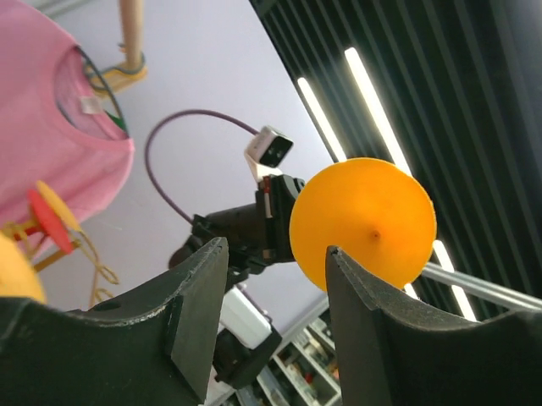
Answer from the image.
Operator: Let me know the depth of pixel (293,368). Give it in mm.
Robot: 5068 mm
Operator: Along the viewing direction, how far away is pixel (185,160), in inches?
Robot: 33 in
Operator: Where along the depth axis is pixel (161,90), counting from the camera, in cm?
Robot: 80 cm
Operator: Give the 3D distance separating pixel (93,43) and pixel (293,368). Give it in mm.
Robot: 5244 mm
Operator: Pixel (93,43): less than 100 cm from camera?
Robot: Yes
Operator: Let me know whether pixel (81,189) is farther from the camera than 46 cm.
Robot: Yes
